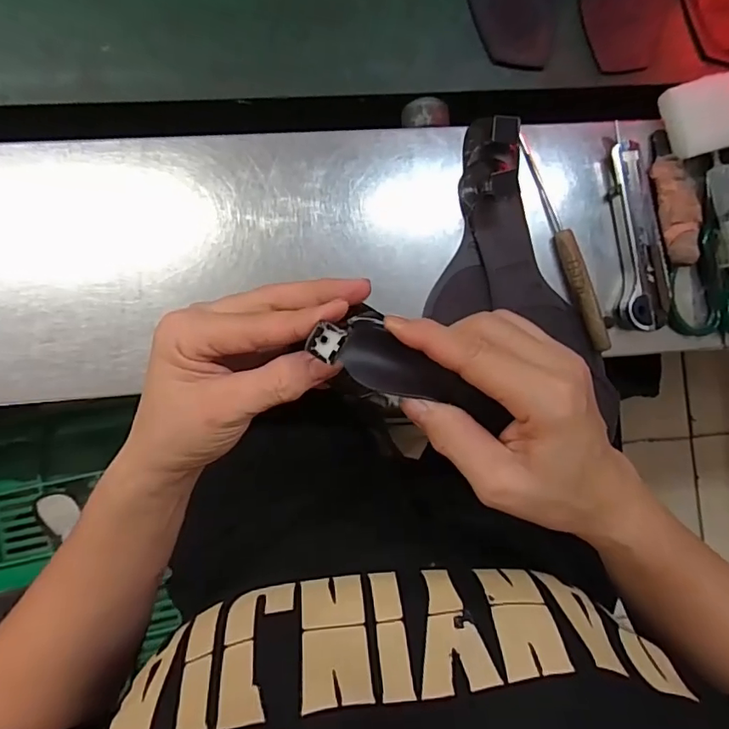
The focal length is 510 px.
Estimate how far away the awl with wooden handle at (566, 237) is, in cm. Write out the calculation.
Edges: (521, 132), (599, 353)
Physical size ≈ 18.7 cm
Size in pixels = √((599 - 521)² + (353 - 132)²) = 234 px
Depth = focal length × physical size / size in pixels = 510 × 18.7 / 234 = 40.8 cm
